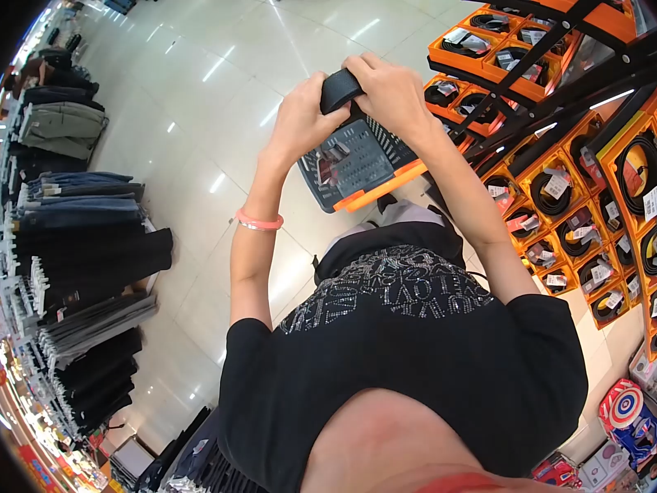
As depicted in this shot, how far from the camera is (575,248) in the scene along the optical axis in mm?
413

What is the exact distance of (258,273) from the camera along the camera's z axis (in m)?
0.370

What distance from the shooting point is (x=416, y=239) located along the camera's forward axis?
0.429 m

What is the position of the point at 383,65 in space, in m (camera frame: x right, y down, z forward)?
(0.056, -0.196, 0.218)

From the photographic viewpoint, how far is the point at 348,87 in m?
0.250

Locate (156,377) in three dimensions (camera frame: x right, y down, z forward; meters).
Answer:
(-1.713, 1.256, 1.806)

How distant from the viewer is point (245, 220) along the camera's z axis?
13.33 inches

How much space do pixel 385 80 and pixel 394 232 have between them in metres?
0.284

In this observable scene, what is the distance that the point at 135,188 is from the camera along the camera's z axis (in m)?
1.363

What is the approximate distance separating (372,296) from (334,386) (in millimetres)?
106

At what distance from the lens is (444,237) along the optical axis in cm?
44.8

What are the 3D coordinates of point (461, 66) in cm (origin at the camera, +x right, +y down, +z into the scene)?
(28.3, -40.0, 39.1)

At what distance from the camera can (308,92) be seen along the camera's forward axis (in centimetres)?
24.8

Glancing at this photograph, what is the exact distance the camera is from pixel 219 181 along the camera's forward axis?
142.5 centimetres

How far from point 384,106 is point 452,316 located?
0.229 m

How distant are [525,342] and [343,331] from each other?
16.9 centimetres

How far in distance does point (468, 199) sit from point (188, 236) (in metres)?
1.646

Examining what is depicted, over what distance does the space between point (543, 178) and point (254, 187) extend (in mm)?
605
